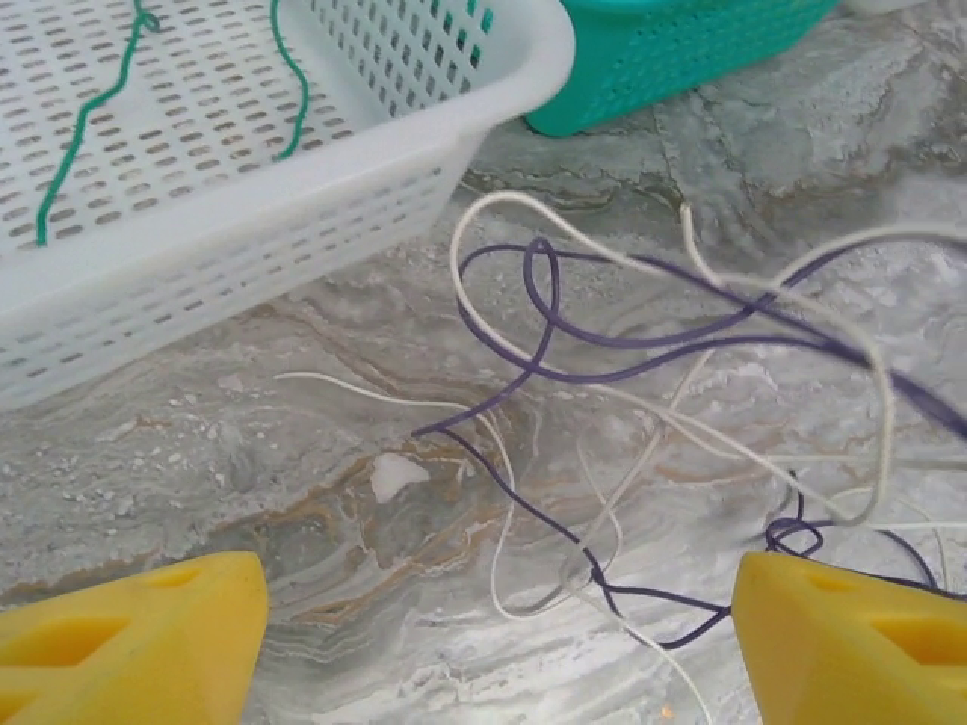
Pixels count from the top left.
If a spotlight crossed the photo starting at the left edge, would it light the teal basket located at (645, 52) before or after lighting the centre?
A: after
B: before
A
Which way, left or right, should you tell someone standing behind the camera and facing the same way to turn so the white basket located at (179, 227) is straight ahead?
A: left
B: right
A
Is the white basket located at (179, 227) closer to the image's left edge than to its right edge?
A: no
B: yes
B
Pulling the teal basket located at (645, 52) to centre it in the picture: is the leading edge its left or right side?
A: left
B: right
A
